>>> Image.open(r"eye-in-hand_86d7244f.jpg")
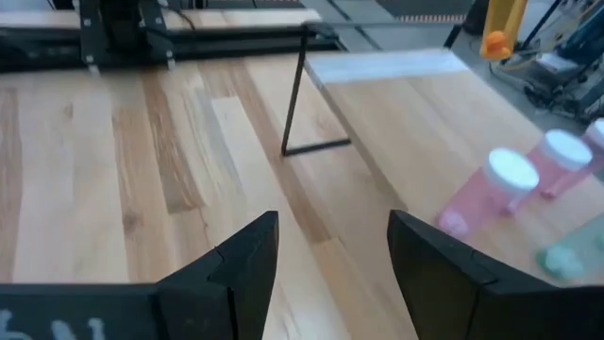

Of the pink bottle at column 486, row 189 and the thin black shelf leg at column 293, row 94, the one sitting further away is the thin black shelf leg.
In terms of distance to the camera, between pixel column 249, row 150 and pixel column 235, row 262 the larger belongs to pixel column 249, row 150.
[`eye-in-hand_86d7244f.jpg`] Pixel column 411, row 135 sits 258 millimeters from the camera.
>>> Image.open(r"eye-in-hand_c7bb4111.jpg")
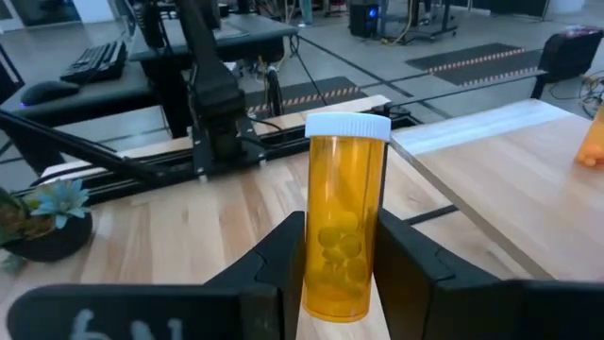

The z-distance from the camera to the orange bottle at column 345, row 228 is 91 millimeters.
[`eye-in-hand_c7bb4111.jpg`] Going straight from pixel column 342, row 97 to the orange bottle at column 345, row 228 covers 2904 millimeters.
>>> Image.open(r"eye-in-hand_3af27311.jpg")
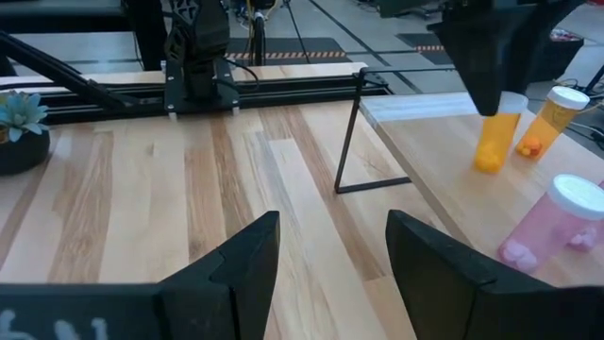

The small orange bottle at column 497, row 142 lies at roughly 241 millimeters from the camera.
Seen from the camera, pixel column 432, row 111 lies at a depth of 327 millimeters.
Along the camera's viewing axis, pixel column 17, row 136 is 355 millimeters out.
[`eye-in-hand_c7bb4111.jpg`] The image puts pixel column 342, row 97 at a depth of 2888 millimeters.
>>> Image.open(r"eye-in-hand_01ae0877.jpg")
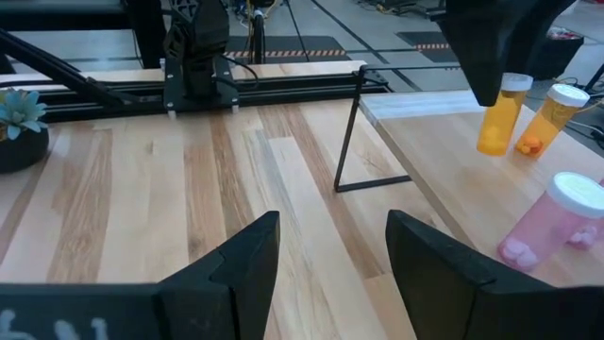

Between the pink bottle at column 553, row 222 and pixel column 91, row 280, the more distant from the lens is pixel column 91, row 280.
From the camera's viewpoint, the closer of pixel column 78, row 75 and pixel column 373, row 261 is pixel column 373, row 261.
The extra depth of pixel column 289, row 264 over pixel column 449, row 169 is 84 millimeters.
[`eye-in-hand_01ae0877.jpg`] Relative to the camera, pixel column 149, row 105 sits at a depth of 516 millimeters.
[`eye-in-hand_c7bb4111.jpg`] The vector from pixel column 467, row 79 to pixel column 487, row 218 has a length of 3194 millimeters.
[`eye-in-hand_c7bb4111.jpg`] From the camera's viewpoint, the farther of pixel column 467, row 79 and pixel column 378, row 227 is pixel column 467, row 79.
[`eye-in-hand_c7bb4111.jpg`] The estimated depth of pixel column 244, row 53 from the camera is 909 millimeters.
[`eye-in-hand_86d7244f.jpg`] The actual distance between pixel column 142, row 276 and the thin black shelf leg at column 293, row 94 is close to 239 millimeters.
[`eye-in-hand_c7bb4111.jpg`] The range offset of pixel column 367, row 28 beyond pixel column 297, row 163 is 3865 millimeters.
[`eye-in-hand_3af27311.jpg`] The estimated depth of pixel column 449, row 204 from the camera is 227 millimeters.
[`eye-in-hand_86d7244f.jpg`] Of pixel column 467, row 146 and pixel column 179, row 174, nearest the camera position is pixel column 467, row 146.
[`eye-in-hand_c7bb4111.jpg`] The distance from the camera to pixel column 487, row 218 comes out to 213 millimeters.
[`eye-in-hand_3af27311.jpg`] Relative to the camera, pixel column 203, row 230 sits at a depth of 364 millimeters.
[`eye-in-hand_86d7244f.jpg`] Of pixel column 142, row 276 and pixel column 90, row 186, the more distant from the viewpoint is pixel column 90, row 186.
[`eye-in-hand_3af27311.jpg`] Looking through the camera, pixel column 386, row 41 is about 3315 millimeters away.
